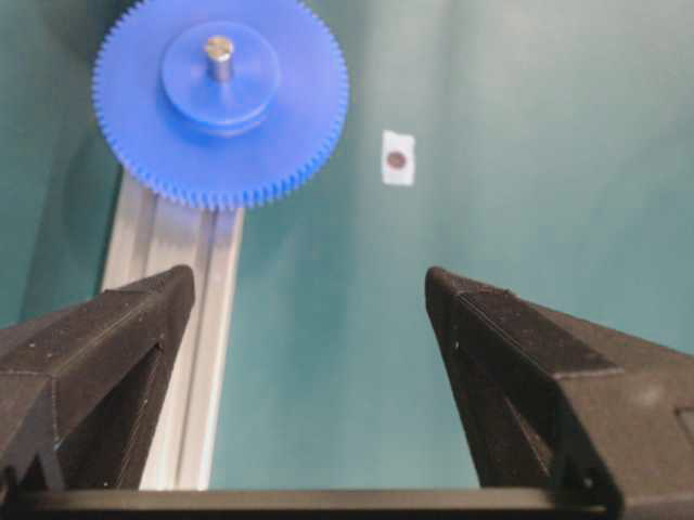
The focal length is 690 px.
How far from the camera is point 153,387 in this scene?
0.14m

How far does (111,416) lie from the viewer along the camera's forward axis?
131mm

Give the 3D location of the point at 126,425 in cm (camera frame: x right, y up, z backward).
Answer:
(-3.9, -3.2, -13.0)

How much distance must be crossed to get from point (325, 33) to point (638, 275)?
0.719 feet

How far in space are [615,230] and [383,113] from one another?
150 millimetres

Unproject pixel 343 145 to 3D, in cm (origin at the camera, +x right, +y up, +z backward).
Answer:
(0.5, 6.3, -39.5)

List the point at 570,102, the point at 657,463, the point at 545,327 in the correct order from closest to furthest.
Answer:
the point at 657,463 < the point at 545,327 < the point at 570,102

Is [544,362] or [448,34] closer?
[544,362]

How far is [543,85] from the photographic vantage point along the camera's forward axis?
42.6cm

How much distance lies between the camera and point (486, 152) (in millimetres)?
405

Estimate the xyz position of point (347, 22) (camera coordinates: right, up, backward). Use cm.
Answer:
(0.8, 14.4, -42.5)

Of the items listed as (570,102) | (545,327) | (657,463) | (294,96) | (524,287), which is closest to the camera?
(657,463)

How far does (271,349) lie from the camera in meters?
0.35

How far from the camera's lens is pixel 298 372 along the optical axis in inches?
13.75

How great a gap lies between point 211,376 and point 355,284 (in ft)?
0.30

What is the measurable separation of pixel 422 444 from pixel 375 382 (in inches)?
1.50

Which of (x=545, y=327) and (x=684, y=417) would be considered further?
(x=545, y=327)

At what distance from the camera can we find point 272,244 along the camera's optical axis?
37.0cm

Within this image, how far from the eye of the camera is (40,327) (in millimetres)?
112

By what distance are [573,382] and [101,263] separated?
0.30m

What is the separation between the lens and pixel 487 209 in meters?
0.39

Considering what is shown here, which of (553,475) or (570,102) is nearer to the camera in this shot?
(553,475)

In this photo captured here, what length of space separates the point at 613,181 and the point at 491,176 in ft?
0.24
